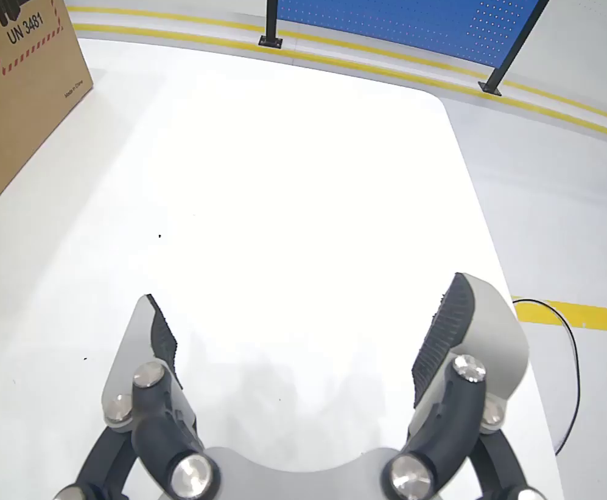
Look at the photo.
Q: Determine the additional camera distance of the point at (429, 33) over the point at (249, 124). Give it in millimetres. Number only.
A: 1455
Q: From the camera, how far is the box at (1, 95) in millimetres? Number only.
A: 219
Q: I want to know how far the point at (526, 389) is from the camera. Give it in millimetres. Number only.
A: 185
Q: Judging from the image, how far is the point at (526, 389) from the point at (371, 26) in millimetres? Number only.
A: 2194
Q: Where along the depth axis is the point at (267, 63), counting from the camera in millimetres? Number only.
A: 401
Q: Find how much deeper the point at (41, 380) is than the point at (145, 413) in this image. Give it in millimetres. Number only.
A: 97
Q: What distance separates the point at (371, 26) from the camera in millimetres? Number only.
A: 1796
